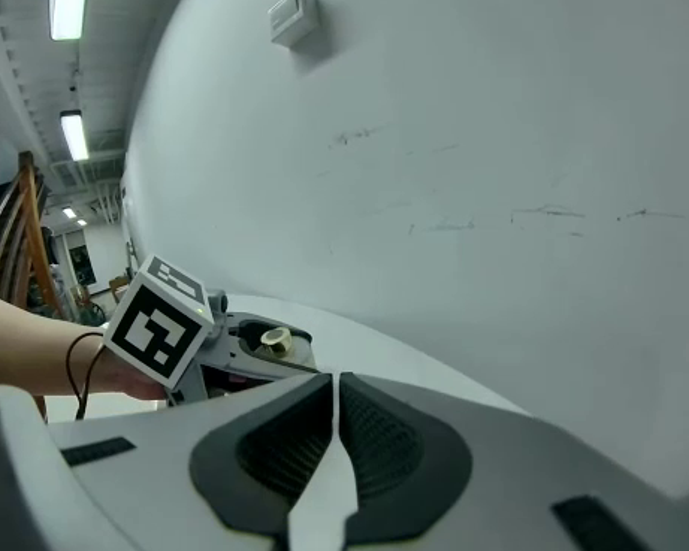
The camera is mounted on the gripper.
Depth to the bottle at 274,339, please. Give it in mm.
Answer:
Around 209 mm
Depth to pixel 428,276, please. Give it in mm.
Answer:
Around 319 mm
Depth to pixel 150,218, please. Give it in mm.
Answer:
Around 1419 mm
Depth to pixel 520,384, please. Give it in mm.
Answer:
Around 274 mm
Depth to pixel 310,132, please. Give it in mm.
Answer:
Around 350 mm
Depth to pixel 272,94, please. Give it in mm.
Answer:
Around 366 mm
